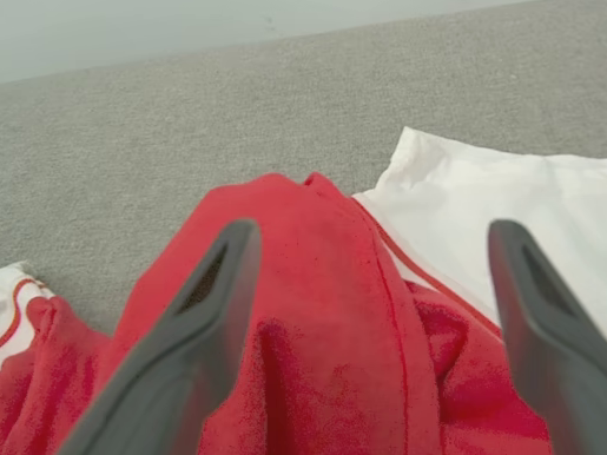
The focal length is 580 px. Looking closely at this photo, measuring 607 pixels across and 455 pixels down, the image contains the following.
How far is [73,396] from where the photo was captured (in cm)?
18.8

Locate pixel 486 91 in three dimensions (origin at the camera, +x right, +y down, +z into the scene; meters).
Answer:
(0.102, -0.076, 0.310)

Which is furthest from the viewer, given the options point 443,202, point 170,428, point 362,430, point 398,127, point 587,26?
point 587,26

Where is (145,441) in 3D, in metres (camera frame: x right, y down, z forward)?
(-0.018, 0.025, 0.069)

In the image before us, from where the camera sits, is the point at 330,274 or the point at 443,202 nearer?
the point at 330,274

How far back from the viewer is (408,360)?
163 mm

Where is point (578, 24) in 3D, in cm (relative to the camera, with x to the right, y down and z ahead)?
(17.7, -13.2, 34.9)

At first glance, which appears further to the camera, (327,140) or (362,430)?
(327,140)

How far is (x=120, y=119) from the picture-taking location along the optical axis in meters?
0.38

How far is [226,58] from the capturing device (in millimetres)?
426

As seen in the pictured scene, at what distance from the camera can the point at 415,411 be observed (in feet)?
0.52

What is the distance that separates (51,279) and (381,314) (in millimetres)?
176

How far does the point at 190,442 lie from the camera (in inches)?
3.05

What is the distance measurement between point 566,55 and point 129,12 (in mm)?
453

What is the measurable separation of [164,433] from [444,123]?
25.5 cm

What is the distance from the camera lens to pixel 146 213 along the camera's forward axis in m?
0.30

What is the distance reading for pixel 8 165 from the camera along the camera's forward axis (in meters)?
0.36

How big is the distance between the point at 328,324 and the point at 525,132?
176 millimetres

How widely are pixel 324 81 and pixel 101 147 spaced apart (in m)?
0.14

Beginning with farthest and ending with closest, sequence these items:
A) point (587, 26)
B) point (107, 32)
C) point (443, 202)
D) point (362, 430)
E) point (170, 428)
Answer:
point (107, 32) → point (587, 26) → point (443, 202) → point (362, 430) → point (170, 428)

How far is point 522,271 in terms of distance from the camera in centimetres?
8.9

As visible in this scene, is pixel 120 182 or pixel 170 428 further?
pixel 120 182

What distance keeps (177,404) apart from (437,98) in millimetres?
273
